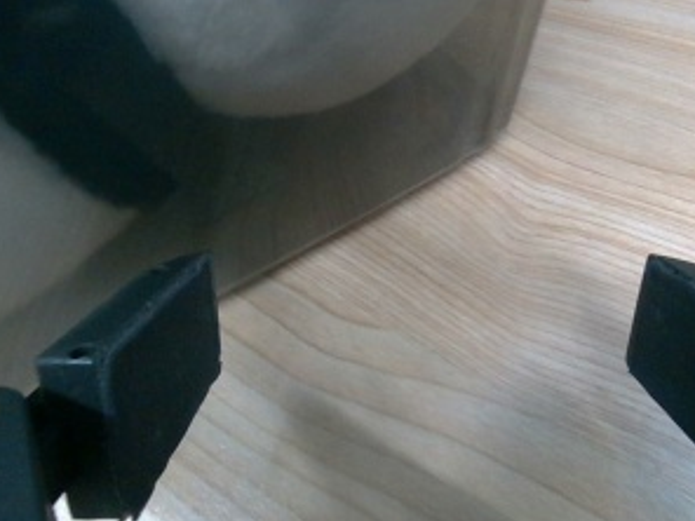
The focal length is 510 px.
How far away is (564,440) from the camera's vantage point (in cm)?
10.7

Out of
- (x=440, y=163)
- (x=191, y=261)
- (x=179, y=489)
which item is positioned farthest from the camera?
(x=440, y=163)

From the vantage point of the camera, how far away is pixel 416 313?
128 millimetres

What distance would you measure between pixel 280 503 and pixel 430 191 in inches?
3.57

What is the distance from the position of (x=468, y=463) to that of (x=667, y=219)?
8.4 centimetres

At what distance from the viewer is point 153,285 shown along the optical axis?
8.0 centimetres

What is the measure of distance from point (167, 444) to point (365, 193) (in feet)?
0.272

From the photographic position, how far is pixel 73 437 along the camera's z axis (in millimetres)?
64

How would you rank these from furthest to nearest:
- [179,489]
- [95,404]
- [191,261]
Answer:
[179,489], [191,261], [95,404]

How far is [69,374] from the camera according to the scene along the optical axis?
6.1cm

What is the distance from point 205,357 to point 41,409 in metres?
0.029

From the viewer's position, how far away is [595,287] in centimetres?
12.5

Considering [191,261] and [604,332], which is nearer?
[191,261]

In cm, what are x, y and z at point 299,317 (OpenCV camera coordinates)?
(-1.2, 1.5, 13.3)

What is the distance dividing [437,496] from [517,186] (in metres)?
0.086

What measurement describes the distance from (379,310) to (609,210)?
69 mm

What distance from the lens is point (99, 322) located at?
7.0 centimetres

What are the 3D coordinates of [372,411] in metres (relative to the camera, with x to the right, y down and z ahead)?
(0.006, 0.035, 0.117)

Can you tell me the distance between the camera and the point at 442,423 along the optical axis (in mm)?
113

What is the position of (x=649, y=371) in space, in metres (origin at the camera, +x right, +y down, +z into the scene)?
(0.052, 0.019, 0.085)

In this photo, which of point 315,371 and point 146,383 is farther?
point 315,371

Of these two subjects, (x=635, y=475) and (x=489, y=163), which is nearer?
(x=635, y=475)

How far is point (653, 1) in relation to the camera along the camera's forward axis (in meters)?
0.180
